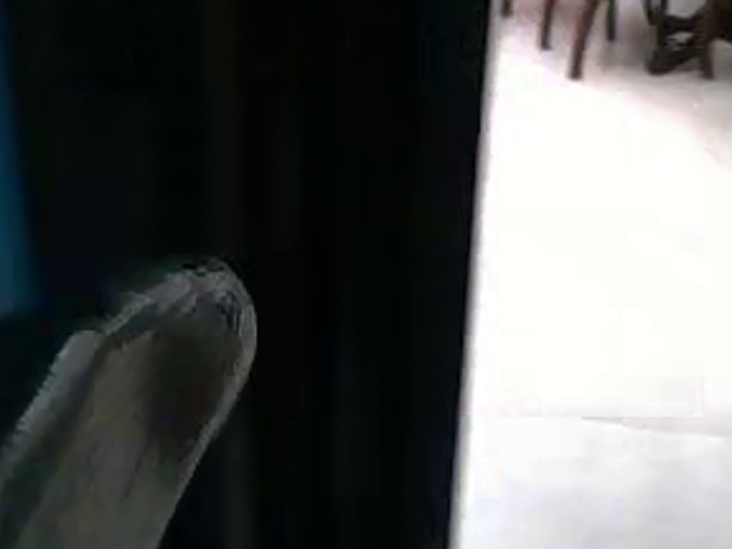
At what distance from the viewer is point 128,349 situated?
78 millimetres

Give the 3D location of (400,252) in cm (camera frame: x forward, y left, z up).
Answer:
(16.6, -0.5, 0.3)

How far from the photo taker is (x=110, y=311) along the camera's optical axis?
7.8 centimetres

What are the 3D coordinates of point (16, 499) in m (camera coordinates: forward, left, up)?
(0.063, 0.021, -0.013)

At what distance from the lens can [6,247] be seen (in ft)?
0.51

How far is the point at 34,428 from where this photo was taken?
6.7cm

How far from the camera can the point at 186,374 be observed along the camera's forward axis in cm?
9.2

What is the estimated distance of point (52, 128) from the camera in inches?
5.69

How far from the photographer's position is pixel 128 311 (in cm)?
7.9

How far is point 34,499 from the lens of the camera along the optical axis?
0.212ft

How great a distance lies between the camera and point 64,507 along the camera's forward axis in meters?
0.07
